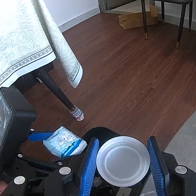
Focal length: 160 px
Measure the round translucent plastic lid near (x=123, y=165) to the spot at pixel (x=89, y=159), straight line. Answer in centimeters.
3.9 cm
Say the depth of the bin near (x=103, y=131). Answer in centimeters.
46.1 cm
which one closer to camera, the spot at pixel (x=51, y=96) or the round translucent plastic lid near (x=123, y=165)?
the round translucent plastic lid near (x=123, y=165)
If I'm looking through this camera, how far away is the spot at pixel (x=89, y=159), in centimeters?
9.1 cm
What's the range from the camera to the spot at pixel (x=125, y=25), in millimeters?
1466 mm
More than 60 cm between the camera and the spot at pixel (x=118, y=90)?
yes
